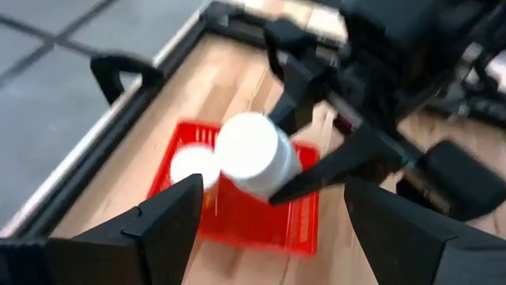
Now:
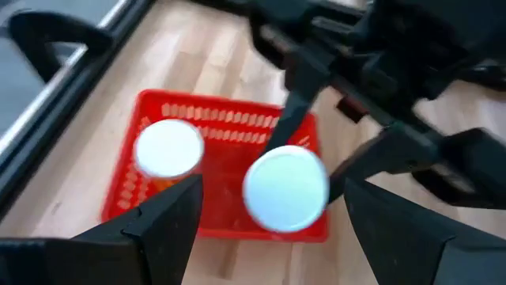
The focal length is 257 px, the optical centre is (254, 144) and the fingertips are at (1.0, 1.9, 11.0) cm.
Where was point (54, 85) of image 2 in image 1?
[114, 109]
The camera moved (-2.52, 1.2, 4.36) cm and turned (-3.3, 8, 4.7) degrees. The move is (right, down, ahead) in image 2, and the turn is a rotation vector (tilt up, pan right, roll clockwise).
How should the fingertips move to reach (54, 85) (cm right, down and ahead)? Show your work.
Match in image 1: (114, 109)
Lens distortion: small
Corrected for the turn = (114, 109) rotated by (3.3, -8, -4.7) degrees = (58, 104)
Disparity in y = 104 − 85 = 19 px
Pixels from centre = 104 − 144 = -40 px
Depth = (focal length × move down − pixels from centre × move ahead) ÷ disparity = (257 × 1.2 − (-40) × 4.36) ÷ 19 = (308.4 − (-174.4)) ÷ 19 = 482.8 ÷ 19 = 25.4 cm
Right of the camera ≈ -20.1 cm
Down from the camera ≈ -6.0 cm
From the fingertips = (right, down, depth) − fingertips = (-20.1, -6.0, 25.4) − (1.0, 1.9, 11.0) = (-21.1, -7.9, 14.4) cm
Would the fingertips close on that exact spot? no
